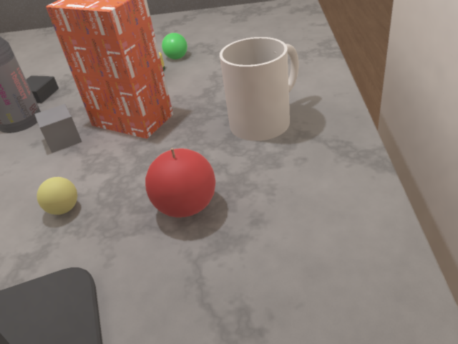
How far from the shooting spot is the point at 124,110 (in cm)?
53.3

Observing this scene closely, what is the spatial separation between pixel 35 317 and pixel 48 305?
13 mm

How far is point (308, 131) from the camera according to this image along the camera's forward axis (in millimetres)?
517

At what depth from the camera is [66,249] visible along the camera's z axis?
41.4 centimetres

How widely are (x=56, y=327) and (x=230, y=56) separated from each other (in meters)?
0.343

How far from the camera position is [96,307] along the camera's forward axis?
0.351 m

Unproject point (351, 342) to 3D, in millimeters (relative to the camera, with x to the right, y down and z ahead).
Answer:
(89, 124, 309)

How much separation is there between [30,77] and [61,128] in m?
0.205

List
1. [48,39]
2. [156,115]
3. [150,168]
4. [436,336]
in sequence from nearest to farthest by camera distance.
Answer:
1. [436,336]
2. [150,168]
3. [156,115]
4. [48,39]

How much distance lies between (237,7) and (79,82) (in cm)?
46.7

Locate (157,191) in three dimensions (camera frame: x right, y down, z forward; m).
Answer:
(-0.066, 0.018, 0.393)

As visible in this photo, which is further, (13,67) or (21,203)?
(13,67)

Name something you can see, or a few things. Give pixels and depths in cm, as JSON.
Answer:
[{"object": "box", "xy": [114, 63], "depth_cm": 48.9}]

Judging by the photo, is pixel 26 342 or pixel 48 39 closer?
pixel 26 342

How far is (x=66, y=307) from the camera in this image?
0.350 meters

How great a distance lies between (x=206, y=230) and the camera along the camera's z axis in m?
0.411

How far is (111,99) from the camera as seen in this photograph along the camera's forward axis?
53.1 cm

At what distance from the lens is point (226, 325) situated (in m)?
0.331
